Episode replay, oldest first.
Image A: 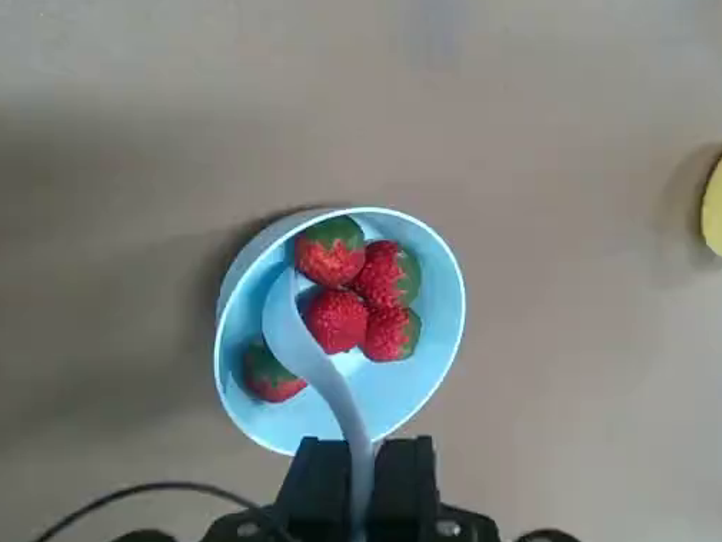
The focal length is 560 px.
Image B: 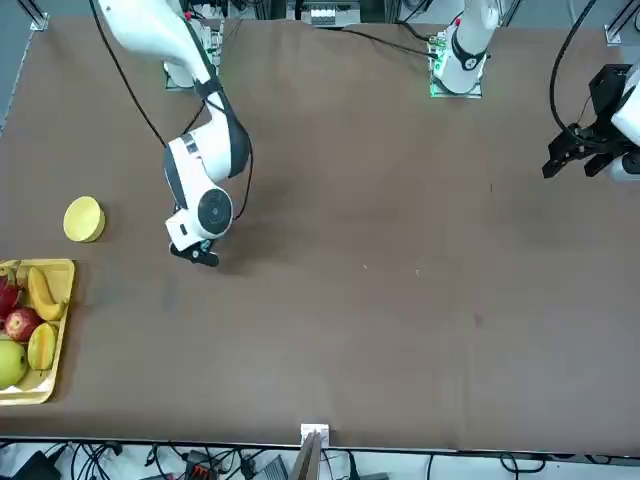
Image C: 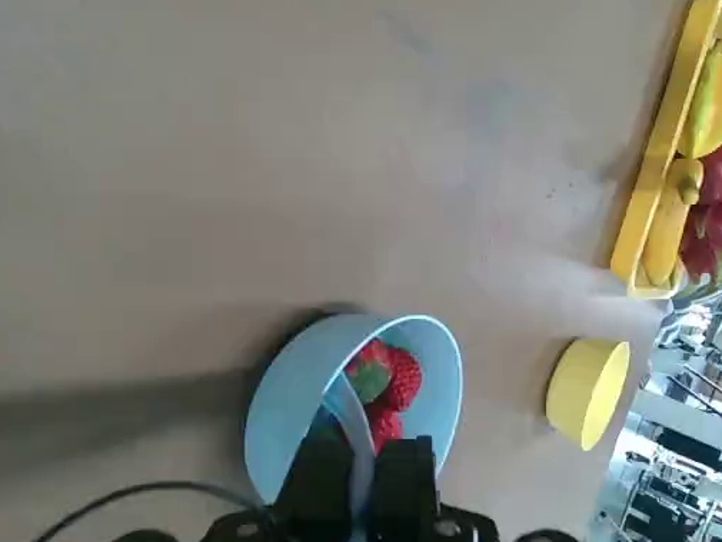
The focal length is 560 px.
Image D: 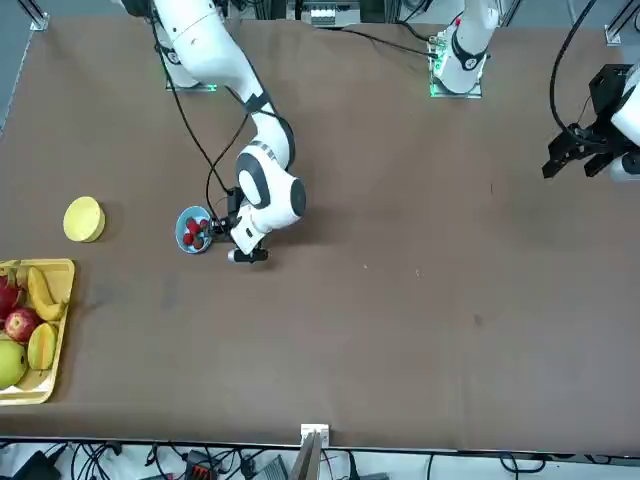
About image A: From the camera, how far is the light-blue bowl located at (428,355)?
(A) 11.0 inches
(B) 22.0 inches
(A) 11.0 inches
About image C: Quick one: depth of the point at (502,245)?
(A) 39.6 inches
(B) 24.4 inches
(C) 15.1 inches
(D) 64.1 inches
(C) 15.1 inches
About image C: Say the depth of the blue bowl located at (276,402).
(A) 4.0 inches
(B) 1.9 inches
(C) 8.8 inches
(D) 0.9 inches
(C) 8.8 inches
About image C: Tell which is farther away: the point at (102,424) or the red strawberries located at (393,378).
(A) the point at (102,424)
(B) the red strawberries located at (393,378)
(B) the red strawberries located at (393,378)
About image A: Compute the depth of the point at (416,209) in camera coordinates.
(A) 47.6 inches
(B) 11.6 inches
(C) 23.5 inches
(B) 11.6 inches
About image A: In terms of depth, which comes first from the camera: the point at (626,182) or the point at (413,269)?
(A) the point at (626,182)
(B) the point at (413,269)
(B) the point at (413,269)
